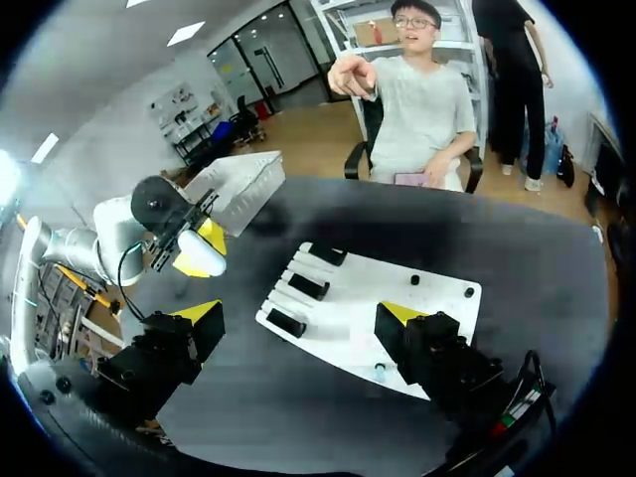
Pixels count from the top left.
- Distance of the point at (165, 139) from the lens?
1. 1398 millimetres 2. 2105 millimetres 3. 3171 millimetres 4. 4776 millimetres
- 3.
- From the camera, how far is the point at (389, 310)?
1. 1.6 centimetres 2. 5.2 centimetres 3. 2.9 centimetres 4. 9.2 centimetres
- 4.
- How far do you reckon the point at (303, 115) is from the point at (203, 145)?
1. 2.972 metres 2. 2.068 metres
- 2.
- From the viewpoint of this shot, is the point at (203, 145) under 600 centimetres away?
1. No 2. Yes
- 2.
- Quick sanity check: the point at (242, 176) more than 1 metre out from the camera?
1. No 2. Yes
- 1.
